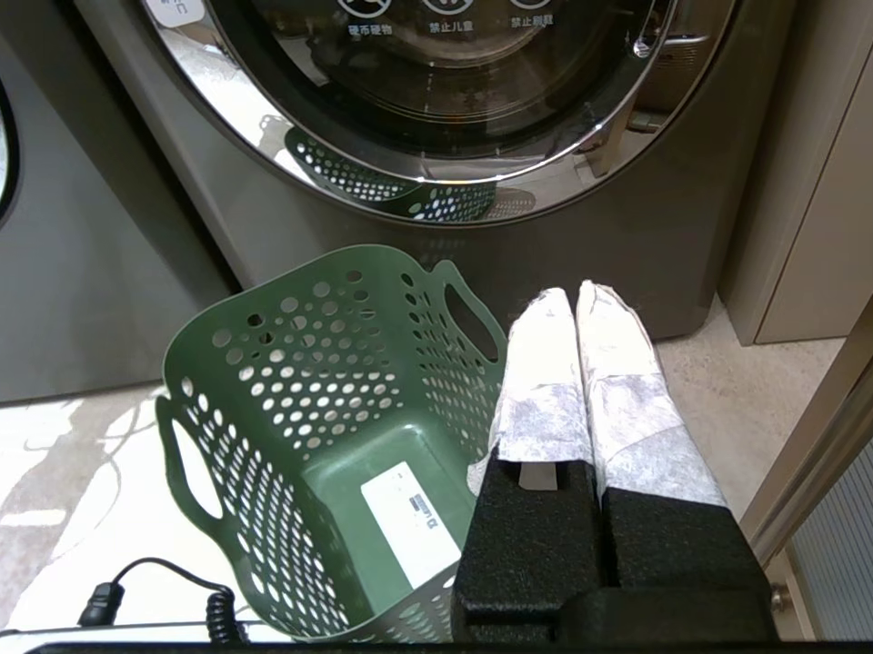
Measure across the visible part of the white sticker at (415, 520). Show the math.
True size ≈ 6.8 cm
Endpoints: (386, 538), (434, 509)
Apparent size = √((434 - 386)² + (538 - 509)²) = 56 px
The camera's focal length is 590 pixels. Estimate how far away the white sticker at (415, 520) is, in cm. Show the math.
Distance from the camera = focal length · true size / apparent size = 590 · 6.8 / 56 = 71.6 cm
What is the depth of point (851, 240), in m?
0.720
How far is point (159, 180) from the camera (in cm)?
67.1
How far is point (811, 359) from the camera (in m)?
0.861
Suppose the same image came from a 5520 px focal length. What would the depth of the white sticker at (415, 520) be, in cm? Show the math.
Distance from the camera = focal length · true size / apparent size = 5520 · 6.8 / 56 = 670.3 cm
